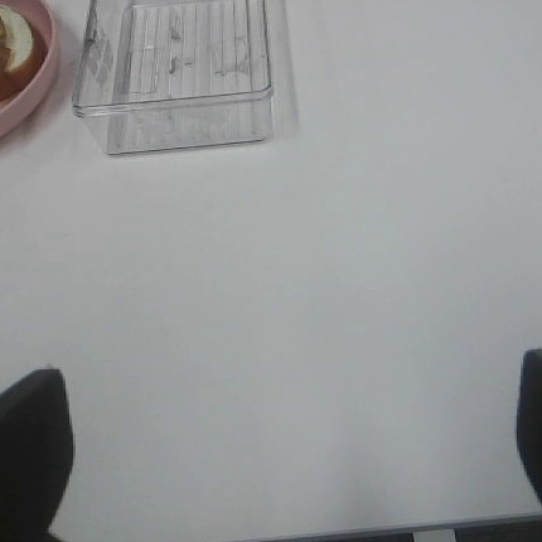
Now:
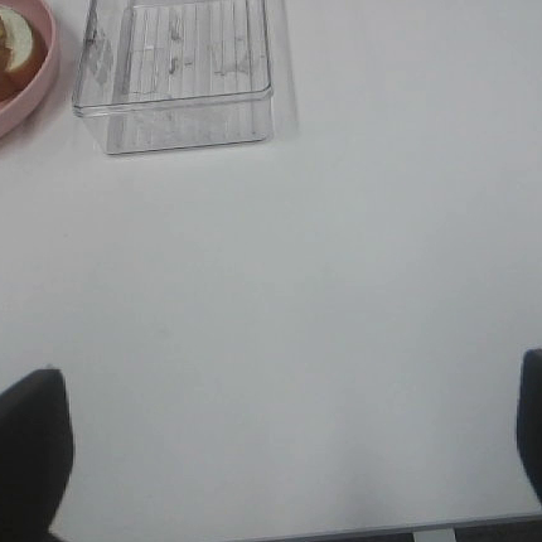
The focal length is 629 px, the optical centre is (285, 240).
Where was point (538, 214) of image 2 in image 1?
[539, 215]
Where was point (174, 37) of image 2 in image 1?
[174, 36]
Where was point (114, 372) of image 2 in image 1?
[114, 372]
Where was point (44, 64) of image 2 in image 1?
[44, 64]
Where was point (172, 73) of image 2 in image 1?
[172, 73]
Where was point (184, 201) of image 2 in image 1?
[184, 201]
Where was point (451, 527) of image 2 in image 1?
[451, 527]
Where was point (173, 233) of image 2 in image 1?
[173, 234]
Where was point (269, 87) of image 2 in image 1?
[269, 87]
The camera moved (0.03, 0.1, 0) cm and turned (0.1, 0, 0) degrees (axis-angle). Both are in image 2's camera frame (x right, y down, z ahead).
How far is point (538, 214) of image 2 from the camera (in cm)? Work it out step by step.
In image 1: (539, 215)
Lens distortion: small
Corrected for the turn = (539, 215) rotated by (-0.1, 0, 0) degrees = (539, 216)
Disparity in y = 216 - 214 = 2 px, too small to triangulate
Depth by eye ≈ 39.6 cm
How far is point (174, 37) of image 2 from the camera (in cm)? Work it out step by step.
In image 1: (174, 36)
Lens distortion: small
Corrected for the turn = (174, 36) rotated by (-0.1, 0, 0) degrees = (174, 37)
Disparity in x = 174 - 174 = 0 px, too small to triangulate
Depth by eye ≈ 52.1 cm
